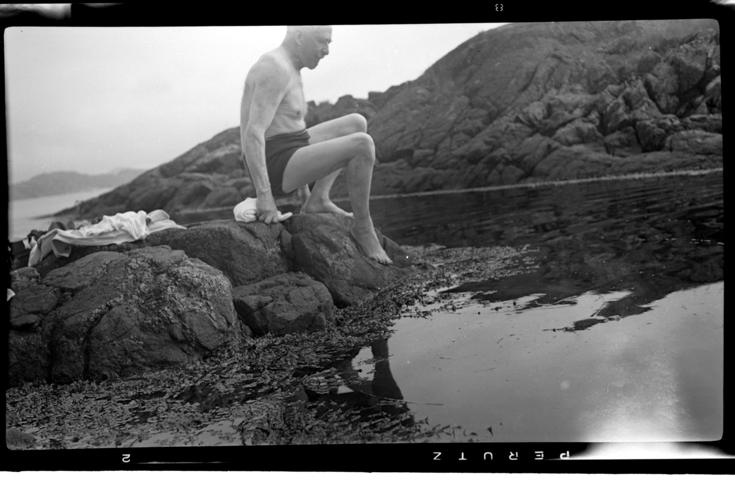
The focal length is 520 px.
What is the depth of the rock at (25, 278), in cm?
419.5
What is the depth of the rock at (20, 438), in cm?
359.4
